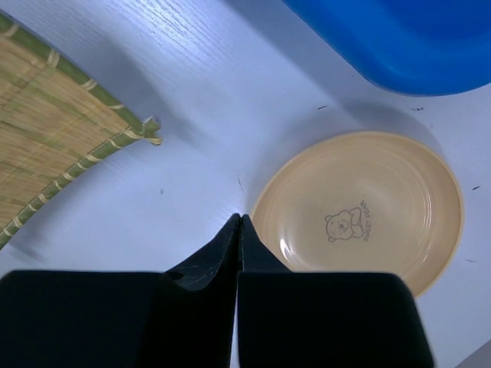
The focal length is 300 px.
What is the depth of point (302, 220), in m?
0.289
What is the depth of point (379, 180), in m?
0.278
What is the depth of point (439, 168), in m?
0.257
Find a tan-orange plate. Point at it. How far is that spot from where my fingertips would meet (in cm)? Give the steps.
Where the fingertips would meet: pixel (240, 220), depth ≈ 14.9 cm
Tan-orange plate: pixel (367, 201), depth ≈ 28.5 cm
Forward = object depth - fingertip depth = 28.5 - 14.9 = 13.6 cm
Right of the fingertips ≈ 11.5 cm
Down from the fingertips ≈ -0.1 cm
Total distance = √(forward² + right² + down²) = √(13.6² + 11.5² + (-0.1)²) = 17.8 cm
